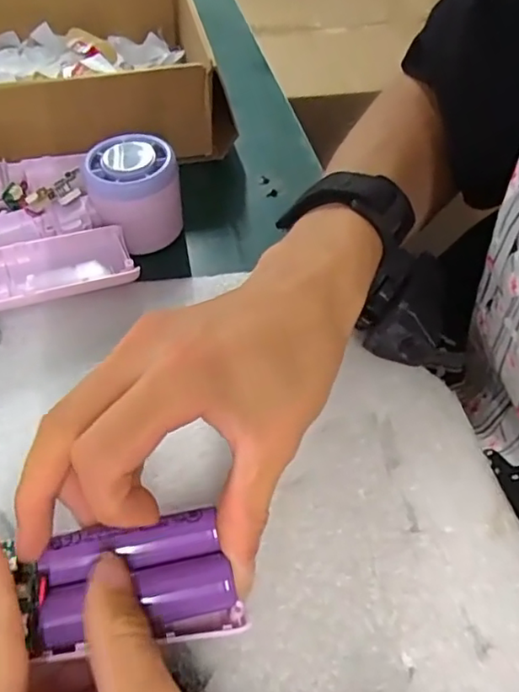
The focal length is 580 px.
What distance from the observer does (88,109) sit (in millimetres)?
362

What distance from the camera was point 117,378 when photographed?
7.81 inches

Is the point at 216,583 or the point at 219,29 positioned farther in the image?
the point at 219,29

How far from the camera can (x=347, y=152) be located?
0.324 meters

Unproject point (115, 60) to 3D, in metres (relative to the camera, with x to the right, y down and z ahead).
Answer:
(-0.123, -0.242, 0.464)

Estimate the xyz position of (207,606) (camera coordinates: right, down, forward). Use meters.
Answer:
(-0.019, 0.089, 0.209)

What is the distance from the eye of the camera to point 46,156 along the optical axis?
0.380m

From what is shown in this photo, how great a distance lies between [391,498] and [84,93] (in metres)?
0.298

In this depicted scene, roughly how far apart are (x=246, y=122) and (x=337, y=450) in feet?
0.960

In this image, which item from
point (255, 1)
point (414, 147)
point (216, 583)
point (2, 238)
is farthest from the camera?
point (255, 1)

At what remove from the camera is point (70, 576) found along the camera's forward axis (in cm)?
20.8

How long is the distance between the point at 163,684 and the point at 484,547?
140mm

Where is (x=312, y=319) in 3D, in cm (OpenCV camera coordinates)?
(1.9, -1.1, 22.2)

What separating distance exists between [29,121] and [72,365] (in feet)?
0.581

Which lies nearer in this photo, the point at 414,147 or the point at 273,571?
the point at 273,571

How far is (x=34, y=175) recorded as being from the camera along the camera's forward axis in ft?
1.246

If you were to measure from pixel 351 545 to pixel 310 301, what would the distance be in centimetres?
9.9

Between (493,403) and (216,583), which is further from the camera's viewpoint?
(493,403)

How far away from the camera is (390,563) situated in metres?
0.240

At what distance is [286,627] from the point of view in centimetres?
22.6

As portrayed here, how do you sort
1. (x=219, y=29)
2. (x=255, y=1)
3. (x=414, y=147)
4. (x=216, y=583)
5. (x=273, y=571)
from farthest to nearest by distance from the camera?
(x=255, y=1) > (x=219, y=29) > (x=414, y=147) > (x=273, y=571) > (x=216, y=583)

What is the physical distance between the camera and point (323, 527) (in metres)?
0.249

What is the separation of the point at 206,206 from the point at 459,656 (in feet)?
0.943
